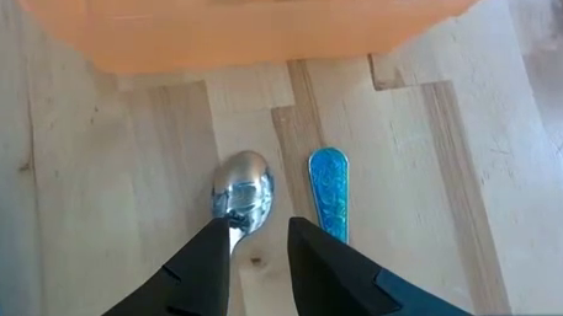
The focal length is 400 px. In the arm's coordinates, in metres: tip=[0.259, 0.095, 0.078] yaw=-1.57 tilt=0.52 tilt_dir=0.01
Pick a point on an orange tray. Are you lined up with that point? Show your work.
Orange tray: pixel (197, 19)
Going straight down, the gripper lands at: (253, 236)
Gap right in the picture ≈ -0.022 m
Gap up in the picture ≈ 0.077 m
Picture right, in the arm's axes = (cos(yaw), sin(yaw)) = (cos(-1.57), sin(-1.57)) = (0.001, -1.000)
Picture up, in the arm's axes = (-sin(yaw), cos(yaw)) = (1.000, 0.001)
Move = gap right × picture right + gap up × picture up = -0.022 × (0.001, -1.000) + 0.077 × (1.000, 0.001) = (0.077, 0.022) m
Goal = tip + move = (0.259, 0.095) + (0.077, 0.022) = (0.336, 0.117) m
Distance to move = √(0.077² + 0.022²) = 0.080 m
Lined up (within 0.02 m)? 0.080 ≥ 0.02, so no
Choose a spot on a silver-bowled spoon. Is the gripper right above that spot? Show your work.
Silver-bowled spoon: pixel (244, 185)
Going straight down, the gripper lands at: (253, 236)
Gap right in the picture ≈ -0.004 m
Gap up in the picture ≈ 0.025 m
Picture right, in the arm's axes = (cos(yaw), sin(yaw)) = (cos(-1.57), sin(-1.57)) = (0.001, -1.000)
Picture up, in the arm's axes = (-sin(yaw), cos(yaw)) = (1.000, 0.001)
Move = gap right × picture right + gap up × picture up = -0.004 × (0.001, -1.000) + 0.025 × (1.000, 0.001) = (0.025, 0.004) m
Goal = tip + move = (0.259, 0.095) + (0.025, 0.004) = (0.284, 0.099) m
Distance to move = √(0.025² + 0.004²) = 0.025 m
Lined up (within 0.02 m)? 0.025 ≥ 0.02, so no
